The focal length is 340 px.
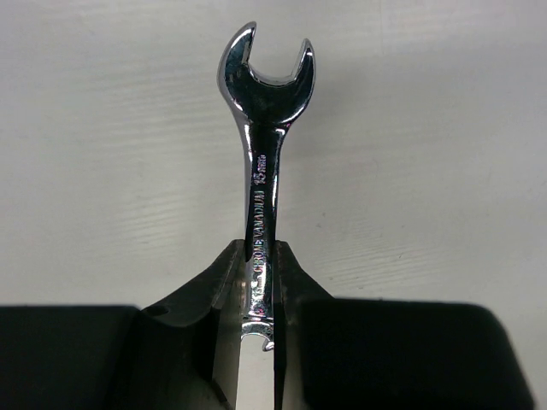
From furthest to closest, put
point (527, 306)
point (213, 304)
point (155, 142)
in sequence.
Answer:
1. point (527, 306)
2. point (155, 142)
3. point (213, 304)

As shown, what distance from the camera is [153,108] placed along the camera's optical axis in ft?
0.542

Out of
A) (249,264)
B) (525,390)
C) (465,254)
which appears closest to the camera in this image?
(525,390)

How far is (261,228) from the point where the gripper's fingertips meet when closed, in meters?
0.017

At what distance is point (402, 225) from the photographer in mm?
204

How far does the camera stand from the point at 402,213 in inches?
7.87

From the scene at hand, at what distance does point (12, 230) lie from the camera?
0.193m

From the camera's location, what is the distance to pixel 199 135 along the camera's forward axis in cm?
17.2

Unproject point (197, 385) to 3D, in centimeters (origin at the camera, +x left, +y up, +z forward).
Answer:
(1.4, -3.3, 6.3)

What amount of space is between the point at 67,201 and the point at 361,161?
0.541 feet

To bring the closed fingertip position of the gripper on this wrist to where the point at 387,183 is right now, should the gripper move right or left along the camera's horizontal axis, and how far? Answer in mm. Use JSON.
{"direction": "right", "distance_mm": 72}

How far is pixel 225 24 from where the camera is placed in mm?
149

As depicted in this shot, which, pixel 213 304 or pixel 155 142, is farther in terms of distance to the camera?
pixel 155 142

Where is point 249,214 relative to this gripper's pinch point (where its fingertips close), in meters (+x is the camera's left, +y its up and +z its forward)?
(0.003, 0.015, -0.016)

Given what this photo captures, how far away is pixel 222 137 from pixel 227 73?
68mm

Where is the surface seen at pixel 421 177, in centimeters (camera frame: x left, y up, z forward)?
(-8.6, 1.9, 18.9)

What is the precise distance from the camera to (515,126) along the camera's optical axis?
0.178m

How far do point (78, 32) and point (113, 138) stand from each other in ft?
0.161

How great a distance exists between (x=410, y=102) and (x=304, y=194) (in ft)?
0.238

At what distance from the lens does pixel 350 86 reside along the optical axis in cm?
16.4

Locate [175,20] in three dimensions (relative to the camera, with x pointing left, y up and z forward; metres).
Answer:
(0.042, 0.085, 0.147)

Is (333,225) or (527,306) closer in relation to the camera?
(333,225)

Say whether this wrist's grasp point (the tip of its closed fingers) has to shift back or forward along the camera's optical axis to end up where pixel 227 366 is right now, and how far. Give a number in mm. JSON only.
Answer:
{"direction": "back", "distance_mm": 61}

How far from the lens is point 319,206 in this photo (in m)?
0.195

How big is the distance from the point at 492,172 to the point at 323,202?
0.099m

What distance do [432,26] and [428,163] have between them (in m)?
0.069

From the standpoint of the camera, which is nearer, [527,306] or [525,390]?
[525,390]
